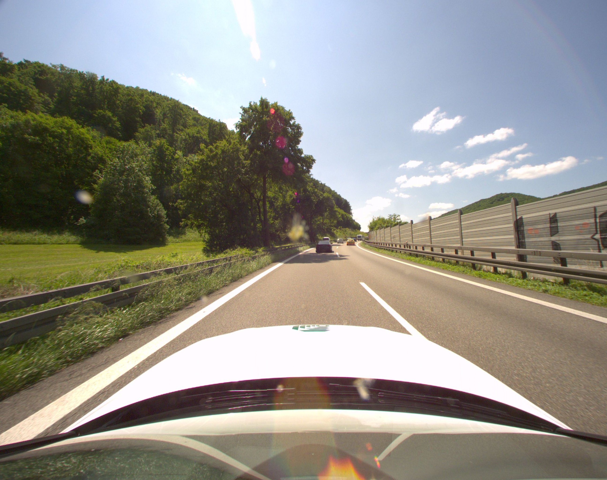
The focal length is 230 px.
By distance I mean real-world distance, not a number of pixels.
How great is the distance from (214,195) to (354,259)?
14485mm

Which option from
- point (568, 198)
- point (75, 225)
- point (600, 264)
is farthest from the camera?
point (75, 225)

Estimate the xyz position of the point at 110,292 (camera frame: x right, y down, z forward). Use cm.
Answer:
(-379, 103, 437)

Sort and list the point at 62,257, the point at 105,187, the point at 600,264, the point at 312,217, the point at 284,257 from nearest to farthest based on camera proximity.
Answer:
the point at 600,264 < the point at 284,257 < the point at 62,257 < the point at 105,187 < the point at 312,217

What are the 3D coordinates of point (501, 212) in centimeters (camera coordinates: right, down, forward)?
(925, -121, 1082)

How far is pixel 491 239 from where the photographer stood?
11.6 m

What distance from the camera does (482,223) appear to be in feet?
39.8

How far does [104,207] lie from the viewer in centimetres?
3317

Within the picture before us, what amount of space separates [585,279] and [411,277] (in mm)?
4427

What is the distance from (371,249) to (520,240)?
2173 centimetres

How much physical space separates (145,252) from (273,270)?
28388 millimetres

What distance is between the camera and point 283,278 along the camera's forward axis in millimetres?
9048

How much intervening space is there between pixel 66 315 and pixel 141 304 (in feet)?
3.81

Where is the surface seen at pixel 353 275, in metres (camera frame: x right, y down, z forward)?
(1.91, 1.54, 9.54)

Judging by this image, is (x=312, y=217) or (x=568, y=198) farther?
(x=312, y=217)

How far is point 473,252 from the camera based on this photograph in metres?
10.7

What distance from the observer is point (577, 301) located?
18.2ft

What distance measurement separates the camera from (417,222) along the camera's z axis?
809 inches

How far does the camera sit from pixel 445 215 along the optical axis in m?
15.8

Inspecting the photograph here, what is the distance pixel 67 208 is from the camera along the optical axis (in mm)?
42852

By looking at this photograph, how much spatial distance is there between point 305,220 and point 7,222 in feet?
180

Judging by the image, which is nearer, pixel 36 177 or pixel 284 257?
pixel 284 257

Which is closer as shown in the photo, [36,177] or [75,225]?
[36,177]
